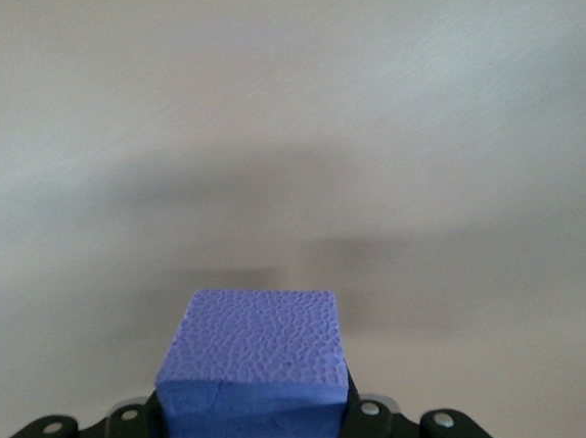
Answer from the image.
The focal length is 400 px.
**Question:** Could you estimate how far the spot at pixel (412, 306) is from the camera?
1) 141 mm
2) 238 mm
3) 402 mm
**Answer:** 2)

**Question:** Depth to the purple block located at (258, 361), please.
1) 130 mm
2) 210 mm
**Answer:** 1)

**Question:** distance camera the spot at pixel (452, 436)
1) 56 mm
2) 98 mm
**Answer:** 2)

**Question:** Pick the nearer of the spot at pixel (363, 196) and the spot at pixel (9, 404).
1) the spot at pixel (9, 404)
2) the spot at pixel (363, 196)
**Answer:** 2)

**Question:** Find the distance between the spot at pixel (433, 306) and the camera.
1) 33 mm
2) 237 mm
3) 64 mm
4) 123 mm
**Answer:** 2)

**Question:** distance from camera to the spot at pixel (8, 174)?
1) 479 mm
2) 333 mm
3) 689 mm
4) 232 mm
**Answer:** 4)

**Question:** From where this photo was taken, how far away is the spot at pixel (203, 360)?
1) 131 mm
2) 73 mm
**Answer:** 1)

